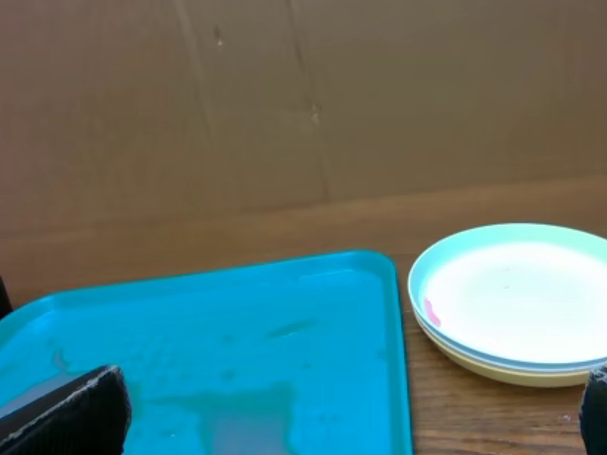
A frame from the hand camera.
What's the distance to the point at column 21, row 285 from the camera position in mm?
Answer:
631 mm.
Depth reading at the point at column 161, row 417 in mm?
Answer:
357 mm.
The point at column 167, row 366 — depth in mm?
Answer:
409 mm.
